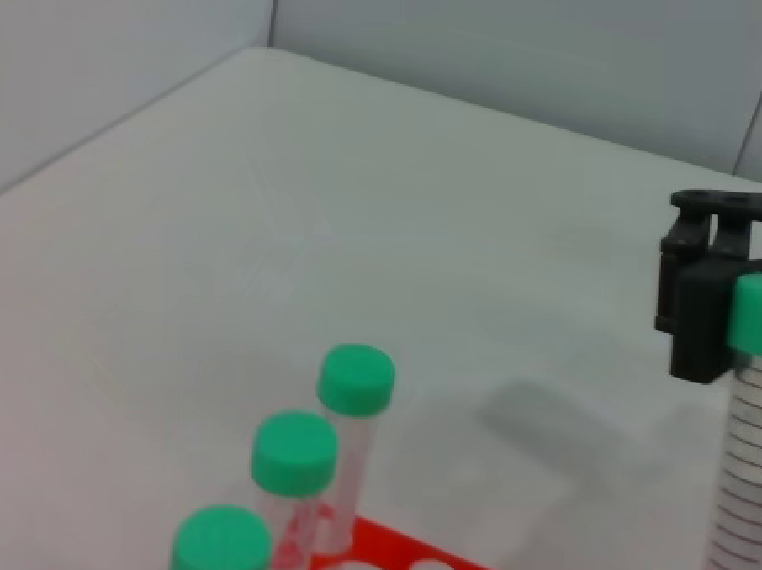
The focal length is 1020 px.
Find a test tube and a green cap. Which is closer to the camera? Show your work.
Test tube: at (293, 453), depth: about 24.6 cm
Green cap: at (222, 543), depth: about 21.8 cm
Comparison: 21.8 < 24.6
Closer: green cap
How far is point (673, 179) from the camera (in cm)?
74.3
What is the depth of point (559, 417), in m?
0.472
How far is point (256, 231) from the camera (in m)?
0.558
